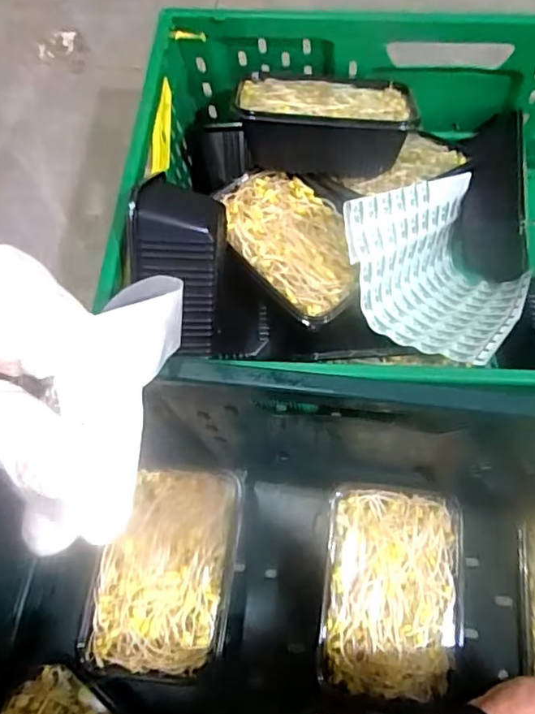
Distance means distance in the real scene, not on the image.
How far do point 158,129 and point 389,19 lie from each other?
10.15 inches

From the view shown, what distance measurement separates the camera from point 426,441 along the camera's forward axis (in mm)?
434

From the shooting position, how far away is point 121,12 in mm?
978

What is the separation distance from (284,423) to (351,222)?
0.202m

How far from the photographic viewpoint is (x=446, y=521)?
517mm

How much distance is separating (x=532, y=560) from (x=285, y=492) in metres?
0.251

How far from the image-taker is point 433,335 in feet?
1.793

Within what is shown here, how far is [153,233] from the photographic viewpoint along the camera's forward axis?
47.6 cm

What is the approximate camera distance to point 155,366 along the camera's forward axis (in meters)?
0.321

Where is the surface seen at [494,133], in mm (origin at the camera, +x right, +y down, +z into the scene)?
(273, -262, 659)

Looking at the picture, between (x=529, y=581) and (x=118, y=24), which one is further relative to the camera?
(x=118, y=24)

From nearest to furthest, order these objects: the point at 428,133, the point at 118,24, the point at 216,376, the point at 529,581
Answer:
the point at 216,376, the point at 529,581, the point at 428,133, the point at 118,24

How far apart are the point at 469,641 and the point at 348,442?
254mm

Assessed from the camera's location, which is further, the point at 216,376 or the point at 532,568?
the point at 532,568

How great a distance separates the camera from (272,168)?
0.605 m

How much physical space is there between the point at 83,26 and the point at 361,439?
875mm

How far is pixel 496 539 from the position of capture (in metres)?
0.559

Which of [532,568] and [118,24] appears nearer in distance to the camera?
[532,568]

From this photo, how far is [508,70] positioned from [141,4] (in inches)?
25.67

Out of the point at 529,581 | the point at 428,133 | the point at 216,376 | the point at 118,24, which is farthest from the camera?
the point at 118,24

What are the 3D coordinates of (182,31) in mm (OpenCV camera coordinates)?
(-81, -340, 620)

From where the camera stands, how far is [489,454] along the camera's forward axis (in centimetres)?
43.6

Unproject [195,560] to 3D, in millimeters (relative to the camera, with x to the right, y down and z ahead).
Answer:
(-58, 182, 526)
